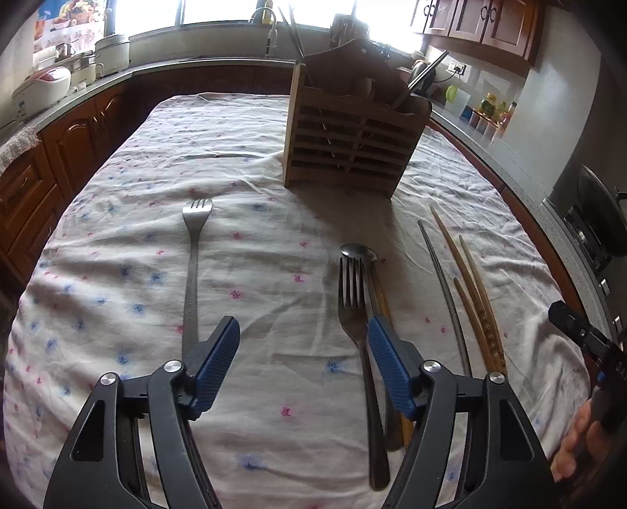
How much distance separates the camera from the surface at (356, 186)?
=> The surface at (356, 186) appears at a camera distance of 11.0 in.
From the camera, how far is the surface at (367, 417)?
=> Looking through the camera, the surface at (367, 417) is about 5.1 in away.
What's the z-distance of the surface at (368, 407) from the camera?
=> The z-distance from the camera to the surface at (368, 407) is 5.2 in.
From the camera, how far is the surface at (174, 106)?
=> The camera is separated from the surface at (174, 106) by 16.4 in.
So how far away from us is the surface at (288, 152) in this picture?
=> The surface at (288, 152) lies at roughly 9.3 in from the camera.
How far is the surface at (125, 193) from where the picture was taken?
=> The camera is separated from the surface at (125, 193) by 8.6 in.
